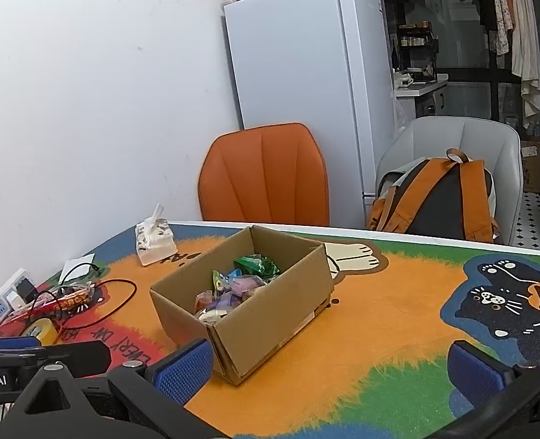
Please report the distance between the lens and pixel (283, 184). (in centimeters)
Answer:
135.8 centimeters
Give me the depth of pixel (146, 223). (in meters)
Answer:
0.860 meters
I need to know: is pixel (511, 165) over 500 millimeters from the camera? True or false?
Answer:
true
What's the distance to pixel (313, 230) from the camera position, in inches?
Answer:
31.3 inches
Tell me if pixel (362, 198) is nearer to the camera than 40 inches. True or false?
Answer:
false
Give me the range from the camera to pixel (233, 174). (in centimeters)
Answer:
138.0 centimeters
